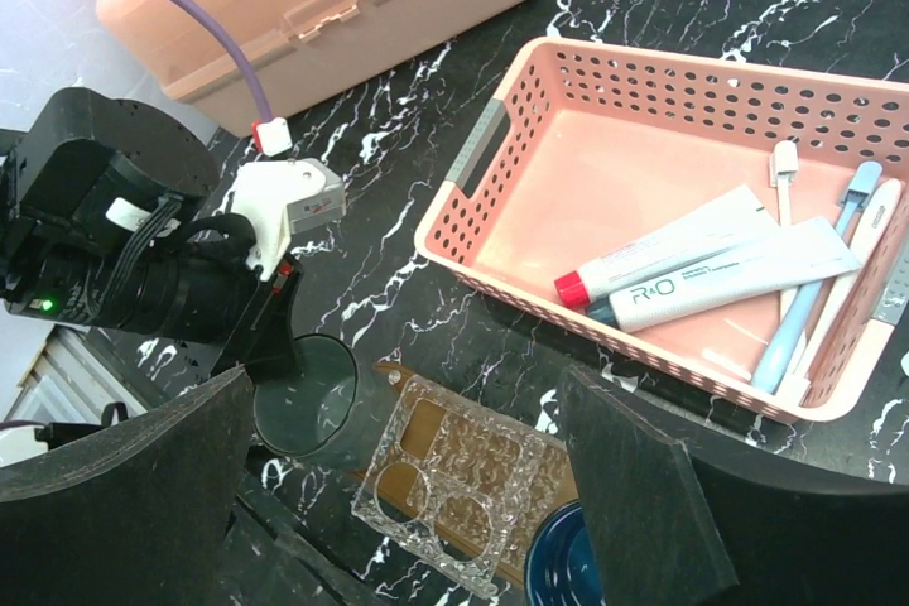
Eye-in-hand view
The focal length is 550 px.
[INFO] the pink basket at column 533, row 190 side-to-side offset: right: 120mm
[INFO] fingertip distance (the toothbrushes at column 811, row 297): 344mm
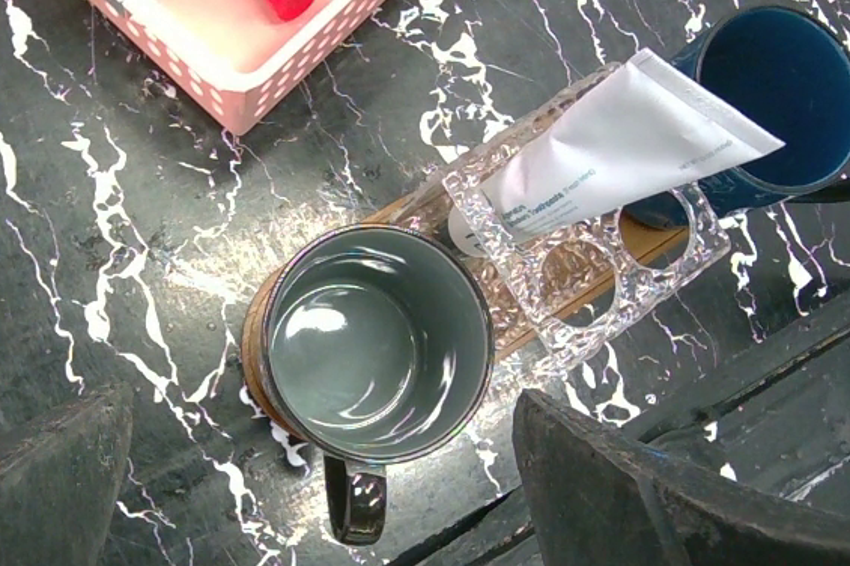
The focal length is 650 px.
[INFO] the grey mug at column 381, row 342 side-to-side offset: right: 28mm
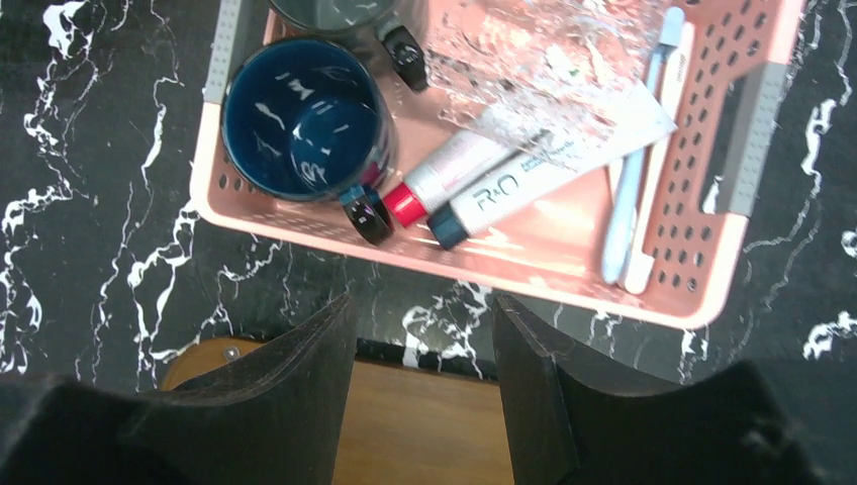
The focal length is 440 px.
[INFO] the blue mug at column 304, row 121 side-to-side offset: left: 77mm
